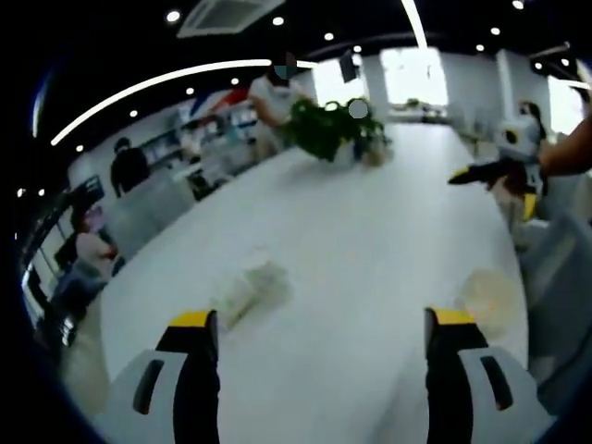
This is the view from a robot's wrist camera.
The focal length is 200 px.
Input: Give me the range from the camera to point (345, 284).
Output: 12.3 inches
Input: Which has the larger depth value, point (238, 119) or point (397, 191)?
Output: point (238, 119)
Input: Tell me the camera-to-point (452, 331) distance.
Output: 2.6 inches
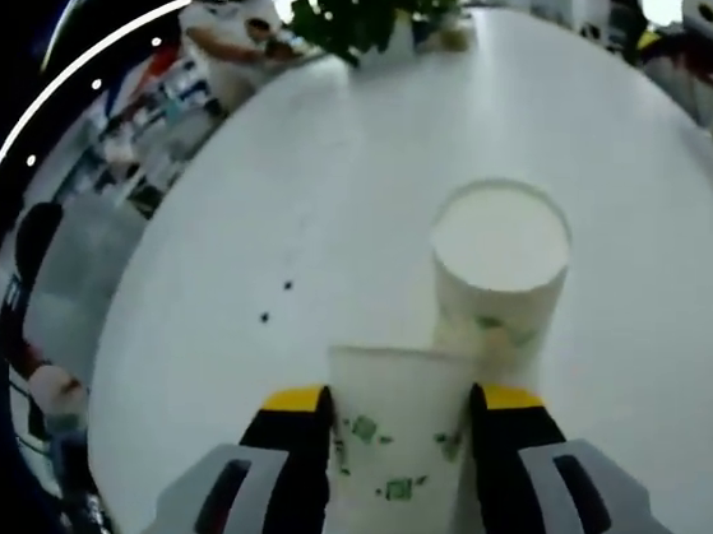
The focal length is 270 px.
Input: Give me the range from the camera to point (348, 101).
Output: 16.6 inches
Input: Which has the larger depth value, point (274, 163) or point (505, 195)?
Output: point (274, 163)
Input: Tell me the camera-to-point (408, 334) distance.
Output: 6.5 inches
